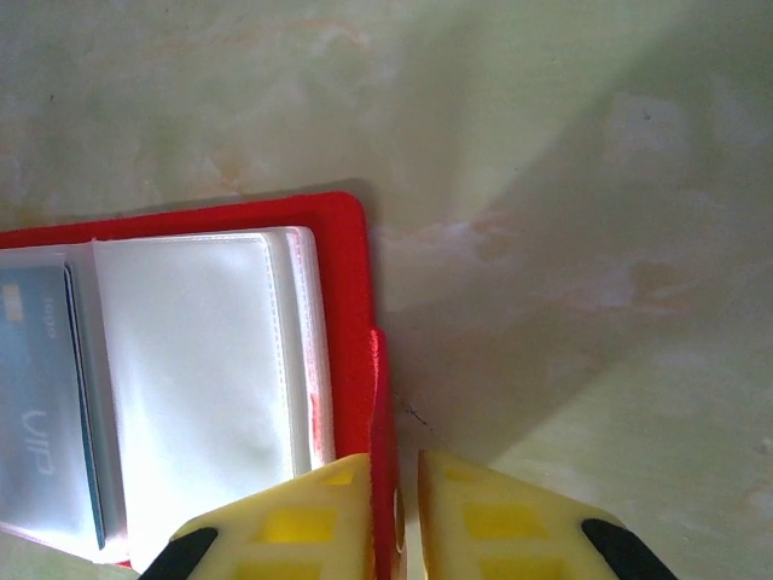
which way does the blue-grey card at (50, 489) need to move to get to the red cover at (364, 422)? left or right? right
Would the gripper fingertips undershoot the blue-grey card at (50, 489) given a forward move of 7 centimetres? No.
